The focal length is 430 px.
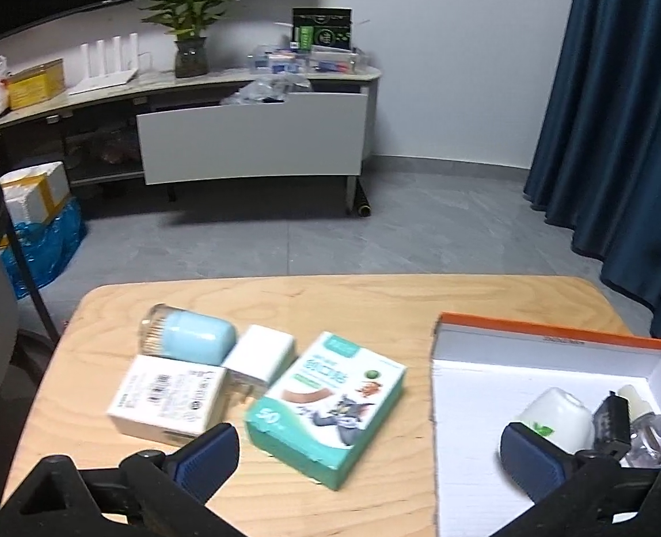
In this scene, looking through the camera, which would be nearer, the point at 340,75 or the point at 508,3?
the point at 340,75

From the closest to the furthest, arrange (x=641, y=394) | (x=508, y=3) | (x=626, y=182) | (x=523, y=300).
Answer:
(x=641, y=394)
(x=523, y=300)
(x=626, y=182)
(x=508, y=3)

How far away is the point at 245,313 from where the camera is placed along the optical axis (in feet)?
1.252

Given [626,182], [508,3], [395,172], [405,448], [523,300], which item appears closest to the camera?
[405,448]

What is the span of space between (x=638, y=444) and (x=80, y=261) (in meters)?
1.337

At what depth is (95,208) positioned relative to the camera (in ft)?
4.574

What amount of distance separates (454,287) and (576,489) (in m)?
0.364

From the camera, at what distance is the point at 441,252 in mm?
1219

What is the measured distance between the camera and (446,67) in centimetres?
144.5

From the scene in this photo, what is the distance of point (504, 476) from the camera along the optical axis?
0.806ft

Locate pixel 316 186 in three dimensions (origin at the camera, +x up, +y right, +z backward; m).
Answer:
(0.293, -0.051, -1.526)

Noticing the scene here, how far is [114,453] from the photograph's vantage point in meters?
0.256

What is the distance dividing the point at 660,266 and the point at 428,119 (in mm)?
993

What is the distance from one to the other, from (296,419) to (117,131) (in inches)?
49.13

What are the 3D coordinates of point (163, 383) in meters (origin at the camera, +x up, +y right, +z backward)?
(-0.077, -0.118, -0.279)

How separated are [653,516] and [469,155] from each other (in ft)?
5.823

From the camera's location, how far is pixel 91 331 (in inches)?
14.10

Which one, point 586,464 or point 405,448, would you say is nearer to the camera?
point 586,464

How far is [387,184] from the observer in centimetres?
158.5

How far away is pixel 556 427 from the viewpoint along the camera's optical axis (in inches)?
8.57

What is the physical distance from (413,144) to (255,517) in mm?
1598

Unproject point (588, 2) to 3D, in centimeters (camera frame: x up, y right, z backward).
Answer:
(94.8, 81.6, -105.3)

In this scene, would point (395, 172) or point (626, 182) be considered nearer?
point (626, 182)
